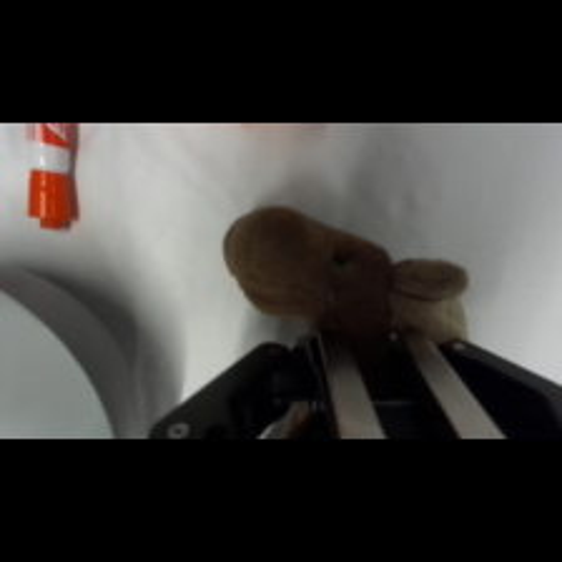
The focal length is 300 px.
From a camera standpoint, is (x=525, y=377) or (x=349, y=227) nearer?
(x=525, y=377)

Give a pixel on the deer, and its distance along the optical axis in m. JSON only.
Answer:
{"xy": [329, 274], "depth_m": 0.115}

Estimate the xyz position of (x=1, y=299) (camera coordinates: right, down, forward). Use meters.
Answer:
(-0.150, 0.008, 0.162)

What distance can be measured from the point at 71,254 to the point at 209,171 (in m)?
0.09

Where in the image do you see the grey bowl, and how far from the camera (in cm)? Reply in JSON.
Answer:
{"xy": [56, 357], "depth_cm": 17.2}

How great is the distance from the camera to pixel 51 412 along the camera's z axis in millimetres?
178

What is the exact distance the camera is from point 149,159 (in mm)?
155

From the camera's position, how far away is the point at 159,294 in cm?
16.7

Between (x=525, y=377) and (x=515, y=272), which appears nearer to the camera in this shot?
(x=525, y=377)

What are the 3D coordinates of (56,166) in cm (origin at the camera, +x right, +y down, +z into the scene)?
(-11.0, -5.7, 14.7)

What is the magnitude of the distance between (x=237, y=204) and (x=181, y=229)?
0.106ft

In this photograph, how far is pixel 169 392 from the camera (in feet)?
0.58

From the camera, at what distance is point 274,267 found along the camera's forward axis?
11.4 centimetres

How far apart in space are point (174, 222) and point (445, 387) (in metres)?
0.14

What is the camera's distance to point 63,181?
0.15 m

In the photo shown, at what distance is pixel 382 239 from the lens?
16.0 centimetres

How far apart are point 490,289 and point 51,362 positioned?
0.810 ft

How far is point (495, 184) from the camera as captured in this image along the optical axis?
0.504 ft
